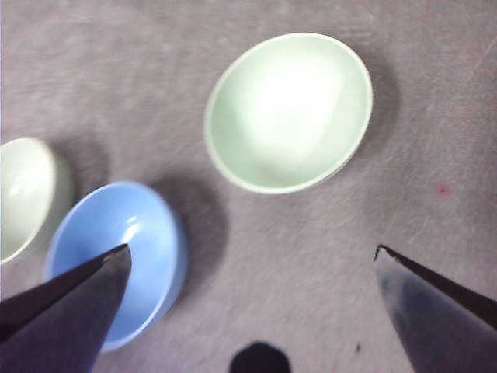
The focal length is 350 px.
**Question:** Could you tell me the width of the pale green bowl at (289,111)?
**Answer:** 5.4 inches

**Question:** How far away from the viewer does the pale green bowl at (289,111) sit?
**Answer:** 13.1 inches

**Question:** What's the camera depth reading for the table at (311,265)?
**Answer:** 11.5 inches

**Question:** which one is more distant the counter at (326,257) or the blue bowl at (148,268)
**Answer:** the blue bowl

